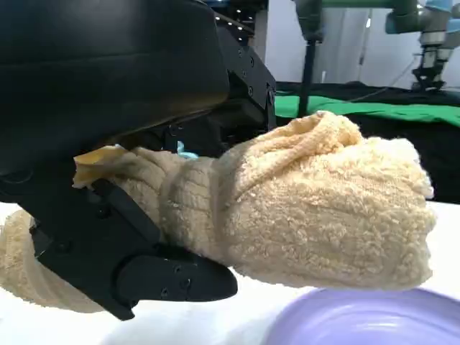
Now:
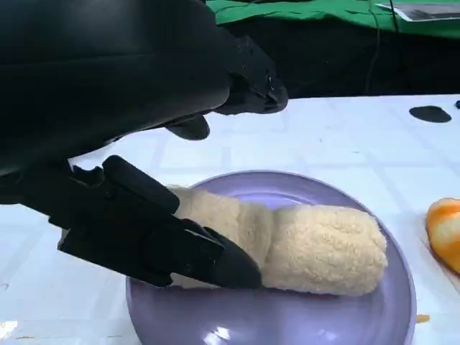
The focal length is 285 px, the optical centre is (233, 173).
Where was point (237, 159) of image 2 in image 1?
hidden
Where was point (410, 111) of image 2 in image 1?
out of view
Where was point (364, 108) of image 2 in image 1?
out of view
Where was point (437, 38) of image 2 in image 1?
out of view
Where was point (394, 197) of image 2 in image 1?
out of view
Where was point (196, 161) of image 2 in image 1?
hidden
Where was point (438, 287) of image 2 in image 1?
out of view
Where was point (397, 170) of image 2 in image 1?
out of view
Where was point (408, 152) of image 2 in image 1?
out of view
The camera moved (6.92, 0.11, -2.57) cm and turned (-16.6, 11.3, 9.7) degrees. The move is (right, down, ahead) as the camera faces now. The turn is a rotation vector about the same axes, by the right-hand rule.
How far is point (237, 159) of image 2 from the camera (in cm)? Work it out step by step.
Match in image 1: hidden, so can't triangulate
Depth by eye ≈ 35.8 cm
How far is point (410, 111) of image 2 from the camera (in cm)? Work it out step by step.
Match in image 1: out of view, so can't triangulate
Depth by eye ≈ 45.5 cm
